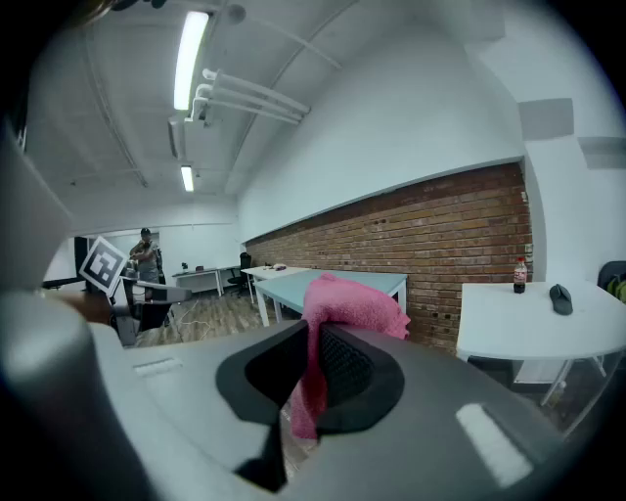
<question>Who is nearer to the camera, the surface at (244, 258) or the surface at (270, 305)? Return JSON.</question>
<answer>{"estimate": "surface at (270, 305)"}</answer>
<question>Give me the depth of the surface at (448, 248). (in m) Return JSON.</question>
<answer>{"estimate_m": 0.78}</answer>
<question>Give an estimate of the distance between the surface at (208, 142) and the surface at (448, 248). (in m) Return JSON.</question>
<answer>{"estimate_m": 3.65}</answer>
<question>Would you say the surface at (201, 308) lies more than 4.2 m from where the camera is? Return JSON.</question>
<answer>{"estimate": false}</answer>
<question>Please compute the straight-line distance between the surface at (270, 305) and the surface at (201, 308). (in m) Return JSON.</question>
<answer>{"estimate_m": 1.60}</answer>
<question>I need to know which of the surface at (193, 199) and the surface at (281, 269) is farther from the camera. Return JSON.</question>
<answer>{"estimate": "surface at (193, 199)"}</answer>
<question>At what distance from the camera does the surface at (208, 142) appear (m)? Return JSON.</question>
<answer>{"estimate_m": 2.00}</answer>
